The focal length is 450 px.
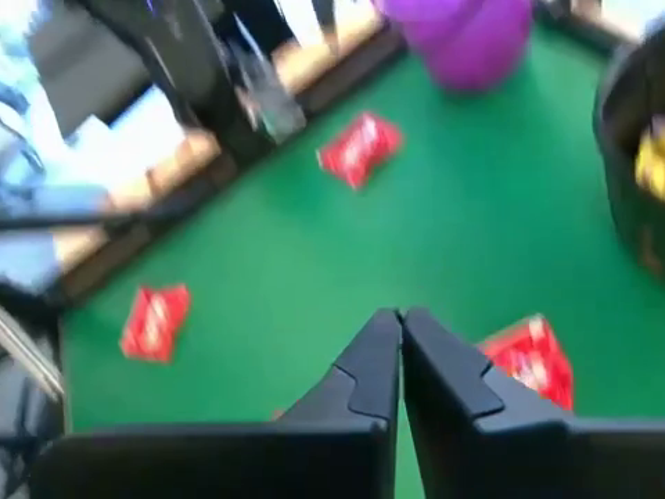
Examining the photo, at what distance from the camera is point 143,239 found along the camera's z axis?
0.616 metres

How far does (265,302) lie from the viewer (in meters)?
0.488

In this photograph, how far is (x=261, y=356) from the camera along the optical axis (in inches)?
18.02

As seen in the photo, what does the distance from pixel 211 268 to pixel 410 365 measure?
0.490 m

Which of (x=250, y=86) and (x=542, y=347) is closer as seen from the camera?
(x=542, y=347)

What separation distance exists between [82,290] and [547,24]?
2.196ft

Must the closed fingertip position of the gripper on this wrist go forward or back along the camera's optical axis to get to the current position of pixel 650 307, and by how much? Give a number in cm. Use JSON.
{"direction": "forward", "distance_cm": 21.0}

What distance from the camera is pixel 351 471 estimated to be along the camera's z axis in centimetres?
3.5

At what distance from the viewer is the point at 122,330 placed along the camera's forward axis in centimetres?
57.0

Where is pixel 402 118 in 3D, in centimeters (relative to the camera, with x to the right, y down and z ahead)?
(8.2, -15.3, 52.1)

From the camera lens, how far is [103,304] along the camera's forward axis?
61.4 centimetres

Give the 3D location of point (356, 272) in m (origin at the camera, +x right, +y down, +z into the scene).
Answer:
(0.025, 0.023, 0.452)

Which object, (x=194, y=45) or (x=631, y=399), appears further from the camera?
(x=194, y=45)

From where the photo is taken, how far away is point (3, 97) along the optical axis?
293.3cm

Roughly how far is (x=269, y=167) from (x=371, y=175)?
0.154m

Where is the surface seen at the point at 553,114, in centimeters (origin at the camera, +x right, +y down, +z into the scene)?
(21.9, -13.4, 43.0)

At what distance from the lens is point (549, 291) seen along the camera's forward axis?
14.06 inches

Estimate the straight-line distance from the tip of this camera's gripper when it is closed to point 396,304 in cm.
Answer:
31.2

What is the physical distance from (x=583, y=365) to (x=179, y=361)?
40.1 centimetres

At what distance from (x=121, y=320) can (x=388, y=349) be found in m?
0.576

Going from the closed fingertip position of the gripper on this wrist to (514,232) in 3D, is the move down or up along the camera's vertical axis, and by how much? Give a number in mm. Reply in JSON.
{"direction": "up", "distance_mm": 34}

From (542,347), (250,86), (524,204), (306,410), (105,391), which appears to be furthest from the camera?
(250,86)

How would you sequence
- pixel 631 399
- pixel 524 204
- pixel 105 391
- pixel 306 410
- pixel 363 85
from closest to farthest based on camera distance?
pixel 306 410 → pixel 631 399 → pixel 524 204 → pixel 105 391 → pixel 363 85

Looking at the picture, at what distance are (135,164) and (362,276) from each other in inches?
19.13

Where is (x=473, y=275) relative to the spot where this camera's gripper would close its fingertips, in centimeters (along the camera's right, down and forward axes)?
(10.8, 0.4, 28.6)

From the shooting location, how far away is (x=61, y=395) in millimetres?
566

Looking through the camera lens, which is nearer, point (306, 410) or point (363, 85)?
point (306, 410)
